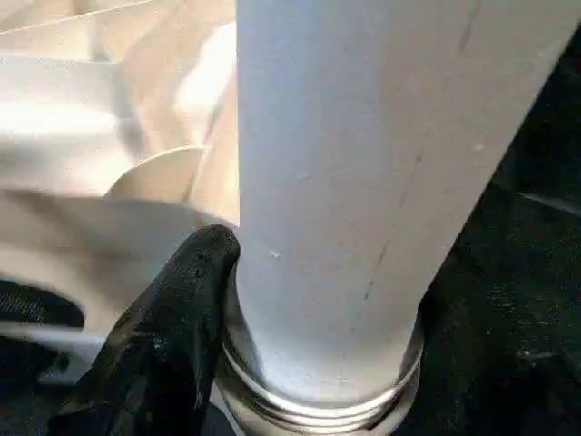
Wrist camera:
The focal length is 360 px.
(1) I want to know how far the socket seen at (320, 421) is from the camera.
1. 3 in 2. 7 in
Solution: 1
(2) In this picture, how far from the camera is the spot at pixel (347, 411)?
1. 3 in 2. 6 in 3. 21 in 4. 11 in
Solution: 1
